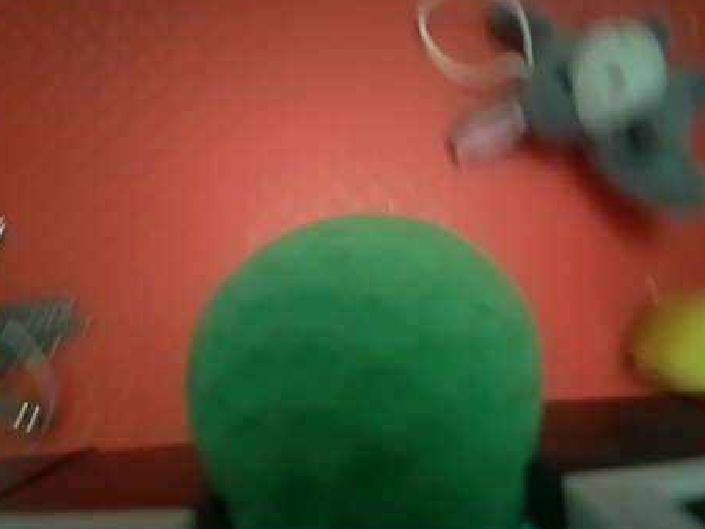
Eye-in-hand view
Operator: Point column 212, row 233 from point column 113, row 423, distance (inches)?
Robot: 2.7 inches
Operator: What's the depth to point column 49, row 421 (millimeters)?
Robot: 162 millimeters
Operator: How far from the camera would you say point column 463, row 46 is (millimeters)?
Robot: 184 millimeters
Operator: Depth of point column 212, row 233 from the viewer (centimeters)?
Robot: 17.3 centimeters
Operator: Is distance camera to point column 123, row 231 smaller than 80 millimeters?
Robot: No
